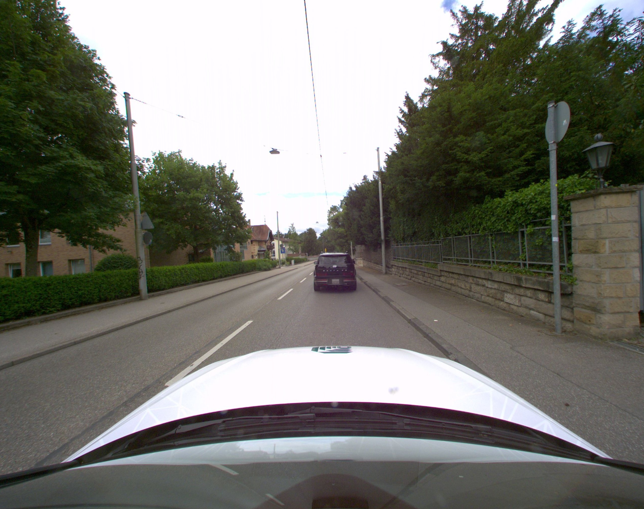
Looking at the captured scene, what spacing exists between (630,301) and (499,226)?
2.35 meters

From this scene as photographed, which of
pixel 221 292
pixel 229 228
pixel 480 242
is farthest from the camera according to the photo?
pixel 229 228

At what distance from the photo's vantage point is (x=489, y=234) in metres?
5.76

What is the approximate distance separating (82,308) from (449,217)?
1321 centimetres

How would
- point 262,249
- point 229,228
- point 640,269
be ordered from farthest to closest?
point 262,249
point 229,228
point 640,269

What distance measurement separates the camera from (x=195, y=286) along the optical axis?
50.6 feet

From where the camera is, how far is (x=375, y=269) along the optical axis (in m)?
21.8

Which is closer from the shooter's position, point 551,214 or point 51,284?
point 551,214

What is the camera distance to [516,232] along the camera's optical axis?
4982 millimetres

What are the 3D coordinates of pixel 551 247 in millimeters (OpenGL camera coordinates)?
(4066, 120, -4214)

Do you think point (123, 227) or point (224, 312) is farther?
point (123, 227)

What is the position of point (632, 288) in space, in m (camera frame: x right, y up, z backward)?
(4.39, -0.48, -3.32)

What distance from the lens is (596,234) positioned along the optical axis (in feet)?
10.9

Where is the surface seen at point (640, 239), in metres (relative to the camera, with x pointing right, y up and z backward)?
(4.59, 0.22, -3.39)

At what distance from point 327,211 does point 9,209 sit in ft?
204

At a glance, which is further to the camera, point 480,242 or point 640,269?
point 480,242

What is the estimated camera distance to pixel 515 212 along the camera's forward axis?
4780 millimetres

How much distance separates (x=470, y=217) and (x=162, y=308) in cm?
1038

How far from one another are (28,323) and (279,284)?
976 cm

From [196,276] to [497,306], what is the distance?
53.1ft

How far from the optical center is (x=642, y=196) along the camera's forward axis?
339cm

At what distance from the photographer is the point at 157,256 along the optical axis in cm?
2292

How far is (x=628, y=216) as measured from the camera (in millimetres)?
3293
